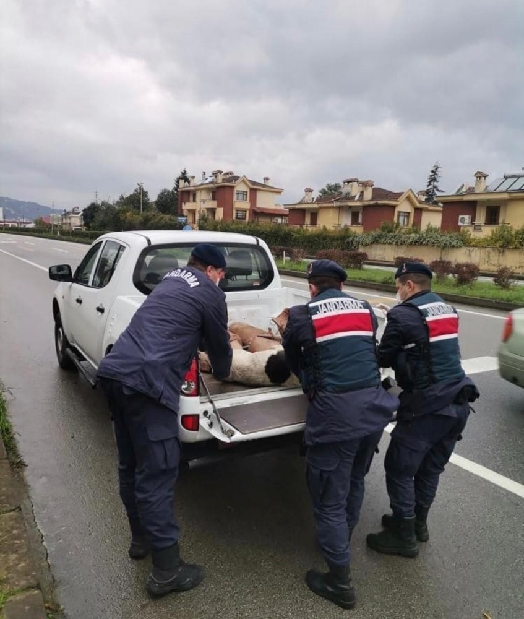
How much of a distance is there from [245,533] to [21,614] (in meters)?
1.33

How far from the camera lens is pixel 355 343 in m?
2.57

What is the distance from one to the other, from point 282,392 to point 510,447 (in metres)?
2.48

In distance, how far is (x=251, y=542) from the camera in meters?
3.01

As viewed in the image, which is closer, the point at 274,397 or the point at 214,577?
the point at 214,577

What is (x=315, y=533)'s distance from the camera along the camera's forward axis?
3113 millimetres

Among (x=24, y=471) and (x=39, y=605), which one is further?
(x=24, y=471)

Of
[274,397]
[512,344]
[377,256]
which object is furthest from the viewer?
[377,256]

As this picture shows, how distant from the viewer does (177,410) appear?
256 cm

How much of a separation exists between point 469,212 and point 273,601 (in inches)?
1634

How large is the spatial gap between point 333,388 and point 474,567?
1.38 m

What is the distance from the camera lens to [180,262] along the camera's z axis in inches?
181

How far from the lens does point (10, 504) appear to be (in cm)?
305

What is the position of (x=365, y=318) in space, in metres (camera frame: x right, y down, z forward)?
(0.56, 0.05, 2.65)

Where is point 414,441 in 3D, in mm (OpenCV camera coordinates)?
(891, 773, 2875)

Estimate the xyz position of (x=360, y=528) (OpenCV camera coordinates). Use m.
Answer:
(0.65, 1.43, 3.20)

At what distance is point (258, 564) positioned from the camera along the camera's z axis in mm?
2807

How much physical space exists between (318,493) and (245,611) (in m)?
0.67

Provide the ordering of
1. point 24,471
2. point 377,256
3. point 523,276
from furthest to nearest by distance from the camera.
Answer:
point 377,256
point 523,276
point 24,471

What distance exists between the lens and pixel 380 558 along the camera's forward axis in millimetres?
2906

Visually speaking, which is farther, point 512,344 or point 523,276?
point 523,276

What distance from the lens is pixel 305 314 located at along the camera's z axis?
2648 mm

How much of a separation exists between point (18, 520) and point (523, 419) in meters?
4.67
